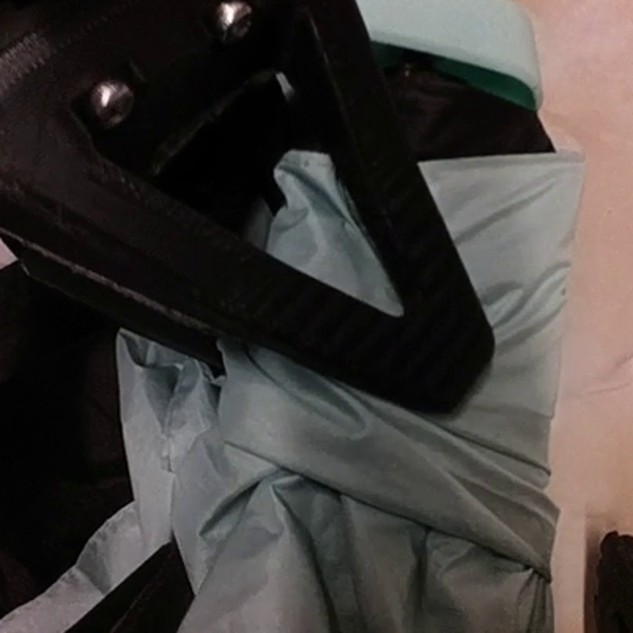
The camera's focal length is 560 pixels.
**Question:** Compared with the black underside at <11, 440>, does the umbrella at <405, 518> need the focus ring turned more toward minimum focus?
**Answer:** yes

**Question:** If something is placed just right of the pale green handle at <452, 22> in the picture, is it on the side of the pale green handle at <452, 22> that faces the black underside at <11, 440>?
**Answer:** no

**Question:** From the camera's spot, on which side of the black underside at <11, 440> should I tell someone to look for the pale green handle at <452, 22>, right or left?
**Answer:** right

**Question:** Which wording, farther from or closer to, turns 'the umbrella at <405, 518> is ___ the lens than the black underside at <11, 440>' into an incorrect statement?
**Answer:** farther from

